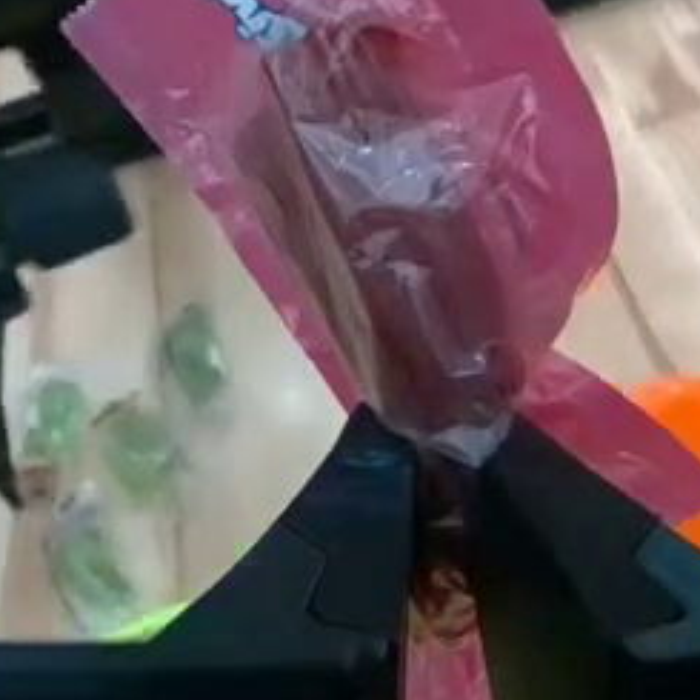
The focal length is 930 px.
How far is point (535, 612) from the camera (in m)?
0.076
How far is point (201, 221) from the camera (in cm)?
49.5
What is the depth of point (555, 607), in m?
0.071
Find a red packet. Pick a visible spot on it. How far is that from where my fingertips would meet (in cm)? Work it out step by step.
Where the fingertips would meet: pixel (461, 459), depth ≈ 10.9 cm
Red packet: pixel (318, 35), depth ≈ 10.4 cm
Ahead = object depth - fingertip depth = 10.4 - 10.9 = -0.5 cm
Right of the fingertips ≈ -1.6 cm
Down from the fingertips ≈ -4.8 cm
Distance = √(ahead² + right² + down²) = √((-0.5)² + (-1.6)² + (-4.8)²) = 5.1 cm
